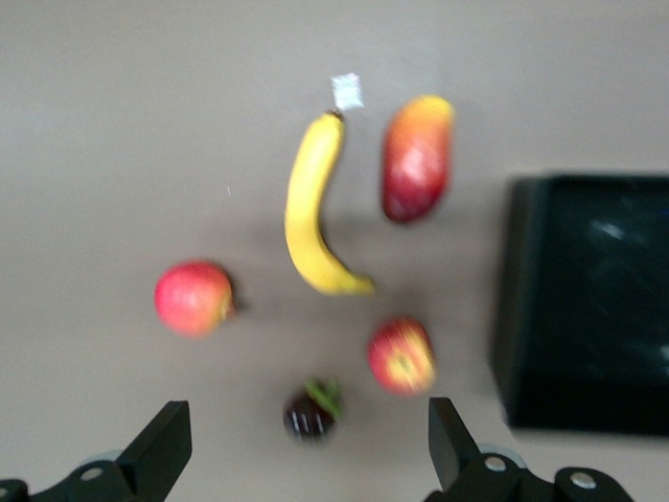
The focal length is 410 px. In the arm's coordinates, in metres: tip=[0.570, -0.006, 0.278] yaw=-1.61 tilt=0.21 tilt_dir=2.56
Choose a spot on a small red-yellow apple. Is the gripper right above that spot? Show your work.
Small red-yellow apple: pixel (400, 358)
Spot straight below the gripper: (356, 242)
Error right in the picture ≈ 0.047 m
Error up in the picture ≈ -0.105 m
Picture right, in the arm's axes = (cos(yaw), sin(yaw)) = (cos(-1.61), sin(-1.61)) = (-0.039, -0.999)
Picture up, in the arm's axes = (-sin(yaw), cos(yaw)) = (0.999, -0.039)
Move = error right × picture right + error up × picture up = 0.047 × (-0.039, -0.999) + (-0.105) × (0.999, -0.039) = (-0.107, -0.043) m
New position = tip + move = (0.570, -0.006) + (-0.107, -0.043) = (0.463, -0.049) m
Length of the move = √((-0.107)² + (-0.043)²) = 0.115 m
Lined up (within 0.02 m)? 0.115 ≥ 0.02, so no
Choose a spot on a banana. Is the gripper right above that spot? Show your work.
Banana: pixel (319, 267)
Spot straight below the gripper: (356, 242)
Error right in the picture ≈ -0.036 m
Error up in the picture ≈ -0.018 m
Picture right, in the arm's axes = (cos(yaw), sin(yaw)) = (cos(-1.61), sin(-1.61)) = (-0.039, -0.999)
Picture up, in the arm's axes = (-sin(yaw), cos(yaw)) = (0.999, -0.039)
Move = error right × picture right + error up × picture up = -0.036 × (-0.039, -0.999) + (-0.018) × (0.999, -0.039) = (-0.017, 0.037) m
New position = tip + move = (0.570, -0.006) + (-0.017, 0.037) = (0.553, 0.031) m
Length of the move = √((-0.017)² + 0.037²) = 0.041 m
Lined up (within 0.02 m)? 0.041 ≥ 0.02, so no
